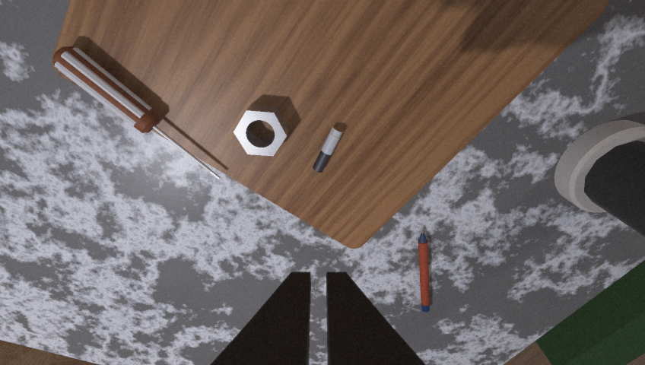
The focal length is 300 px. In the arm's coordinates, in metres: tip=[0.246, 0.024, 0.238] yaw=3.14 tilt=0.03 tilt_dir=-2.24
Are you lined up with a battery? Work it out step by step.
Battery: pixel (327, 149)
Spot straight below the gripper: (315, 139)
Gap right in the image ≈ 0.010 m
Gap up in the image ≈ -0.006 m
Image right, in the arm's axes = (cos(yaw), sin(yaw)) = (cos(3.14), sin(3.14)) = (-1.000, 0.002)
Image up, in the arm's axes = (-sin(yaw), cos(yaw)) = (-0.002, -1.000)
Move = gap right · image right + gap up · image up = 0.010 · (-1.000, 0.002) + (-0.006) · (-0.002, -1.000) = (-0.010, 0.006) m
New position = tip + move = (0.246, 0.024) + (-0.010, 0.006) = (0.236, 0.030) m
Length of the move = √((-0.010)² + 0.006²) = 0.012 m
Lined up (within 0.02 m)? 0.012 < 0.02, so yes
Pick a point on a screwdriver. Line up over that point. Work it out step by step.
Screwdriver: pixel (112, 93)
Spot straight below the gripper: (315, 139)
Gap right in the image ≈ -0.158 m
Gap up in the image ≈ 0.046 m
Image right, in the arm's axes = (cos(yaw), sin(yaw)) = (cos(3.14), sin(3.14)) = (-1.000, 0.002)
Image up, in the arm's axes = (-sin(yaw), cos(yaw)) = (-0.002, -1.000)
Move = gap right · image right + gap up · image up = -0.158 · (-1.000, 0.002) + 0.046 · (-0.002, -1.000) = (0.158, -0.046) m
New position = tip + move = (0.246, 0.024) + (0.158, -0.046) = (0.404, -0.022) m
Length of the move = √(0.158² + (-0.046)²) = 0.165 m
Lined up before the move (within 0.02 m)? 0.165 ≥ 0.02, so no
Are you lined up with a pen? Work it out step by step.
Pen: pixel (424, 272)
Spot straight below the gripper: (315, 139)
Gap right in the image ≈ 0.125 m
Gap up in the image ≈ -0.161 m
Image right, in the arm's axes = (cos(yaw), sin(yaw)) = (cos(3.14), sin(3.14)) = (-1.000, 0.002)
Image up, in the arm's axes = (-sin(yaw), cos(yaw)) = (-0.002, -1.000)
Move = gap right · image right + gap up · image up = 0.125 · (-1.000, 0.002) + (-0.161) · (-0.002, -1.000) = (-0.125, 0.161) m
New position = tip + move = (0.246, 0.024) + (-0.125, 0.161) = (0.121, 0.185) m
Length of the move = √((-0.125)² + 0.161²) = 0.204 m
Lined up (within 0.02 m)? 0.204 ≥ 0.02, so no
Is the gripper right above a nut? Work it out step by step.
Nut: pixel (256, 142)
Spot straight below the gripper: (315, 139)
Gap right in the image ≈ -0.052 m
Gap up in the image ≈ 0.002 m
Image right, in the arm's axes = (cos(yaw), sin(yaw)) = (cos(3.14), sin(3.14)) = (-1.000, 0.002)
Image up, in the arm's axes = (-sin(yaw), cos(yaw)) = (-0.002, -1.000)
Move = gap right · image right + gap up · image up = -0.052 · (-1.000, 0.002) + 0.002 · (-0.002, -1.000) = (0.052, -0.002) m
New position = tip + move = (0.246, 0.024) + (0.052, -0.002) = (0.298, 0.022) m
Length of the move = √(0.052² + (-0.002)²) = 0.052 m
Lined up (within 0.02 m)? 0.052 ≥ 0.02, so no
